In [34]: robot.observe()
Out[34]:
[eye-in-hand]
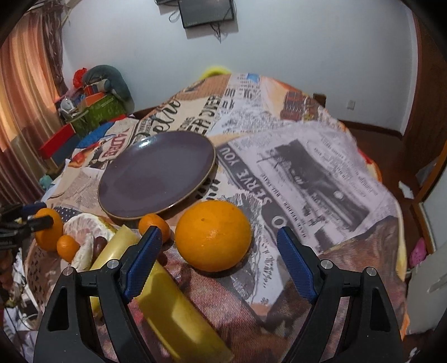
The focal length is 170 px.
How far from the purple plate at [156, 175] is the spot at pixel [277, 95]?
44.5 centimetres
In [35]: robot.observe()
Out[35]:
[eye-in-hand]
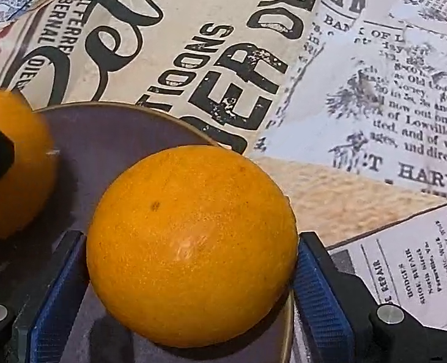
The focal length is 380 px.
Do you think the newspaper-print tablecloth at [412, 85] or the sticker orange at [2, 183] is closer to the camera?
the sticker orange
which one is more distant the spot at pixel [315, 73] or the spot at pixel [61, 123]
the spot at pixel [315, 73]
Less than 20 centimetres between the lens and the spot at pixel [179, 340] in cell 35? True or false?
true
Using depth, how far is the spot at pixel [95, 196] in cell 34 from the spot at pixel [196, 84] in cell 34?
51.2 centimetres
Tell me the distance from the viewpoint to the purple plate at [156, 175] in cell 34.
25.4 centimetres
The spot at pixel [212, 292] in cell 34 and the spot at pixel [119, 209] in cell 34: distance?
16.0 centimetres
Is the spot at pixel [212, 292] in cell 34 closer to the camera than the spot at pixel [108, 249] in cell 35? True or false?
false
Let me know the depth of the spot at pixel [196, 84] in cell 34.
55.3 centimetres
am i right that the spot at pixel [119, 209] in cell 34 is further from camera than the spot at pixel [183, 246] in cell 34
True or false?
true
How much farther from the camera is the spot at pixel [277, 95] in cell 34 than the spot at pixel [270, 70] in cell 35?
25.1 centimetres
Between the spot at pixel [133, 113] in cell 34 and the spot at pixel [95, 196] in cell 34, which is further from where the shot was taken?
the spot at pixel [133, 113] in cell 34
